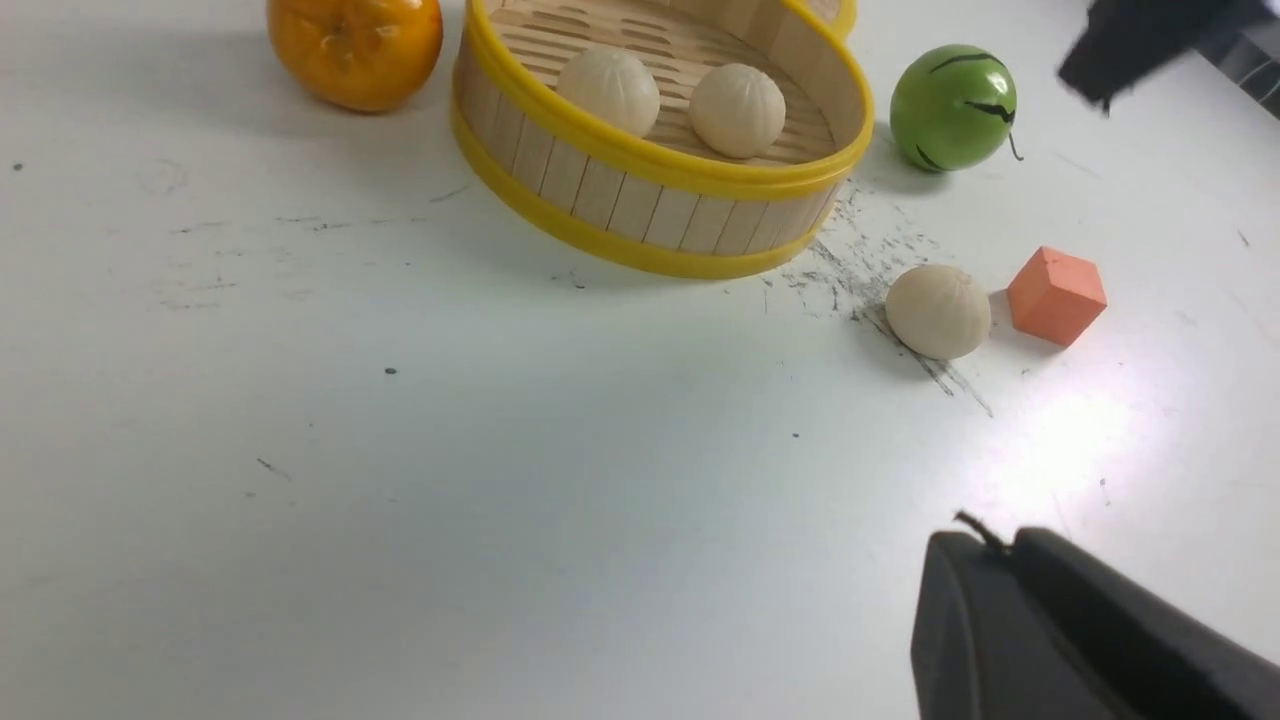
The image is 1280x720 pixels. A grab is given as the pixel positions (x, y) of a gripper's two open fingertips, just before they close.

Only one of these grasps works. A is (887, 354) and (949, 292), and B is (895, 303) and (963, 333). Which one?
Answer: A

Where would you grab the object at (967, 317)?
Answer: [[860, 275], [996, 378]]

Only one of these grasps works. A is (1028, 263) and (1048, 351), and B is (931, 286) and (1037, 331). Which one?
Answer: A

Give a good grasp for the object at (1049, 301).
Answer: [[998, 272], [1090, 345]]

